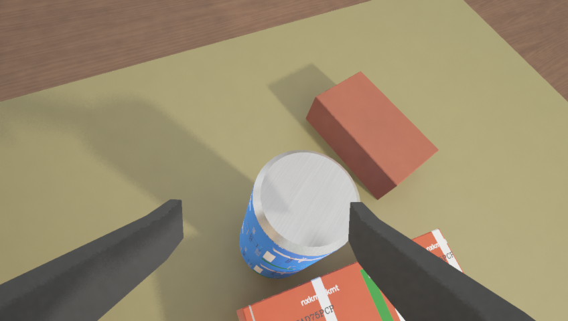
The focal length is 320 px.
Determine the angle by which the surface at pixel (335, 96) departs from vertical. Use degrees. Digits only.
90

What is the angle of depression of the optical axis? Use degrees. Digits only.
61

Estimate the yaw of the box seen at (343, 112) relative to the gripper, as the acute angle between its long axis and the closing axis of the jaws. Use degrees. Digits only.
50

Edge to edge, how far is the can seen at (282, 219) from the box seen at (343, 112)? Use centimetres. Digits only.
8.0

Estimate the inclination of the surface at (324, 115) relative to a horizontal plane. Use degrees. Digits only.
90

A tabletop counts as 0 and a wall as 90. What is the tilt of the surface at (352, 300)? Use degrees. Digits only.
0

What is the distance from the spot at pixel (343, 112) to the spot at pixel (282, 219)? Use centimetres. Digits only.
17.8

